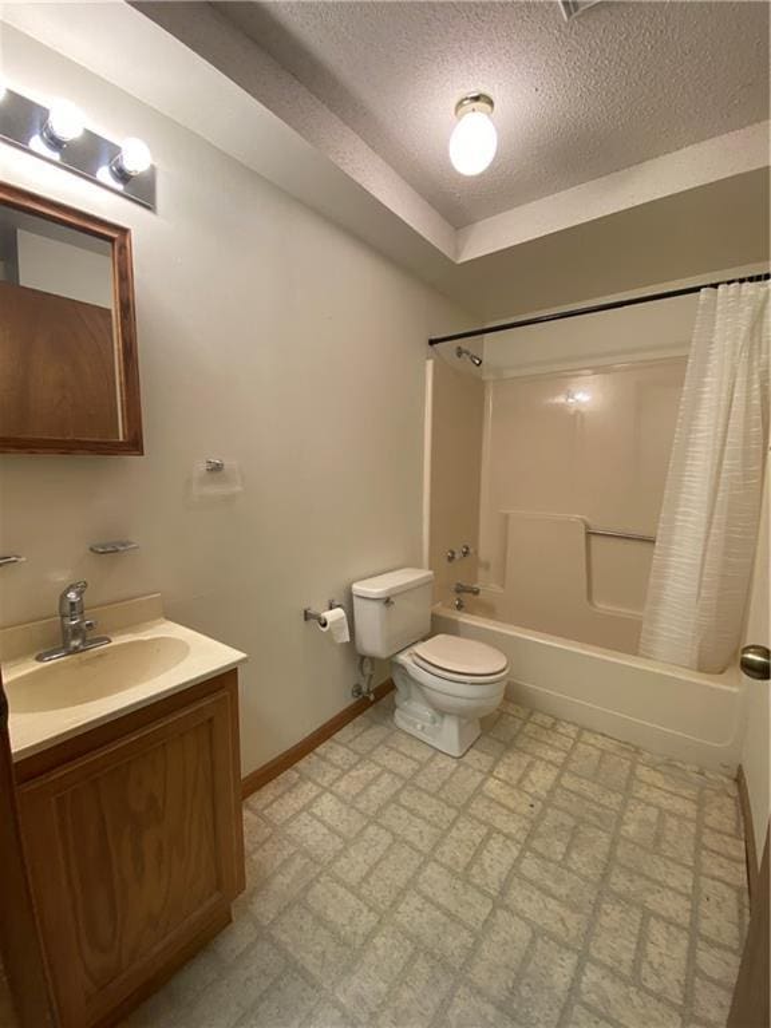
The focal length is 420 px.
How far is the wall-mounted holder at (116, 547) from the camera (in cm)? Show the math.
Opposite edges: (89, 551), (136, 543)
True size ~ 13.6 cm
Apparent size = sqrt((136 - 89)**2 + (551 - 543)**2) = 48 px
Distance from the camera = focal length * true size / apparent size = 420 * 13.6 / 48 = 119.0 cm
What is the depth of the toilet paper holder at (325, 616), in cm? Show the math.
Opposite edges: (304, 622), (344, 610)
True size ~ 17.9 cm
Apparent size = sqrt((344 - 304)**2 + (622 - 610)**2) = 42 px
Distance from the camera = focal length * true size / apparent size = 420 * 17.9 / 42 = 179.0 cm
